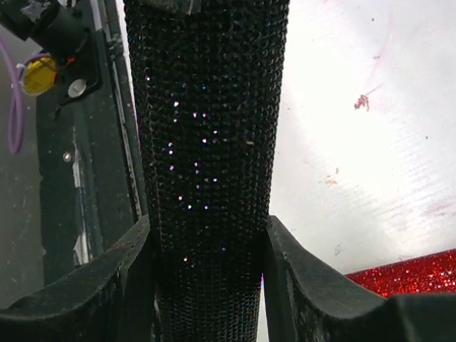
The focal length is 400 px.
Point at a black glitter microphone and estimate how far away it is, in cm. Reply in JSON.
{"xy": [206, 69], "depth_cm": 8.9}
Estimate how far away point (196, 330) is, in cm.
13.0
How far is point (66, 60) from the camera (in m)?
0.561
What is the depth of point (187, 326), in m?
0.130
